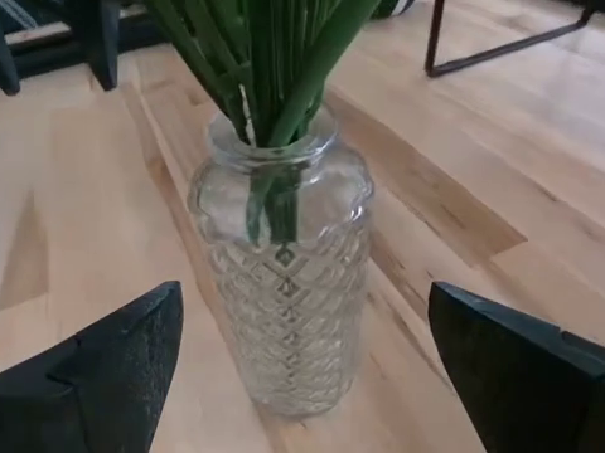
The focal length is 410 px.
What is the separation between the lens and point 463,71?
0.40 metres

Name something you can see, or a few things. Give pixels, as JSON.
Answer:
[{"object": "glass vase", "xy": [282, 290]}]

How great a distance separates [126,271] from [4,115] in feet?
0.94

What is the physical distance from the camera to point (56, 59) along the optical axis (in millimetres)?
462

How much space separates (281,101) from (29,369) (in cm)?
7.2

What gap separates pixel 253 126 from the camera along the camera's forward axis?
0.325 ft

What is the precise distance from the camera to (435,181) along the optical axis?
0.947 ft

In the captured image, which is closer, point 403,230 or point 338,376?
point 338,376

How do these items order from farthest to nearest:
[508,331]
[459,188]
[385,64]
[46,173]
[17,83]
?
[385,64], [46,173], [459,188], [17,83], [508,331]

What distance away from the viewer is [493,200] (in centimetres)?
27.3

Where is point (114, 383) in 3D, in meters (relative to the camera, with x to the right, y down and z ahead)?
(-0.032, 0.027, 0.067)

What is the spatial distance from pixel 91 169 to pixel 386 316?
10.16 inches

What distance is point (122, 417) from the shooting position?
0.07 metres

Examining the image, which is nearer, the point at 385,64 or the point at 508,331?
the point at 508,331

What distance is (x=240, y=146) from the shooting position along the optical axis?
0.340ft

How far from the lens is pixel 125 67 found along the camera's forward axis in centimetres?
45.7

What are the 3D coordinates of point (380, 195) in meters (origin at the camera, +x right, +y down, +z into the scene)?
(0.052, -0.021, 0.281)
